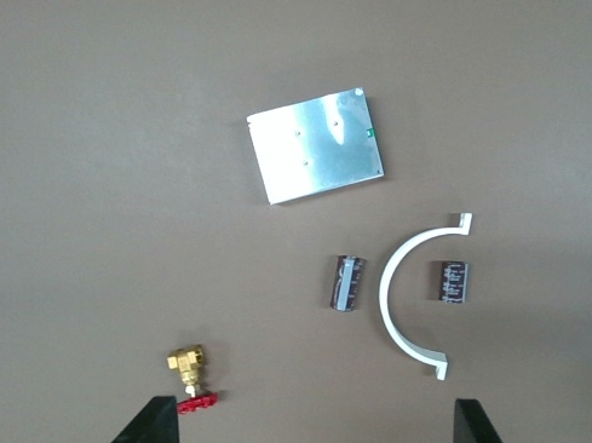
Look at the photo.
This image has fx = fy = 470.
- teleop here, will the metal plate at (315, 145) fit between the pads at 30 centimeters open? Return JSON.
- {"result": true}
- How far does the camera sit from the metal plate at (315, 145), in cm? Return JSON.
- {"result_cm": 51.5}
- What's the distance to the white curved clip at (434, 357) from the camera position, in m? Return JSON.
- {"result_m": 0.558}
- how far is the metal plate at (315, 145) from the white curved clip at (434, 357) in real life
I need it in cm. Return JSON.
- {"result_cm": 28.2}
